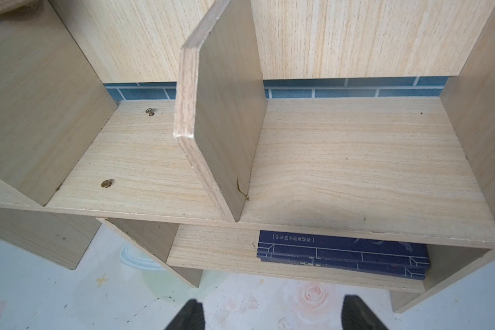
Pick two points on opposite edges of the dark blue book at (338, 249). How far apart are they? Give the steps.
Physical size: about 18.9 cm
Edge pixels: (258, 243), (428, 257)
Size in the image = sqrt((428 - 258)^2 + (257 - 243)^2) = 171 px
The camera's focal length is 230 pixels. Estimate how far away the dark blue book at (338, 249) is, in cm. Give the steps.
Depth = focal length * physical size / size in the image = 230 * 18.9 / 171 = 25.4 cm
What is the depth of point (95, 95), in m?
0.259
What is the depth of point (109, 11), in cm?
21.1
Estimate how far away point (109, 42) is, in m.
0.232
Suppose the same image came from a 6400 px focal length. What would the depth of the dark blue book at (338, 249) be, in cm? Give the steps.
Depth = focal length * physical size / size in the image = 6400 * 18.9 / 171 = 707.4 cm
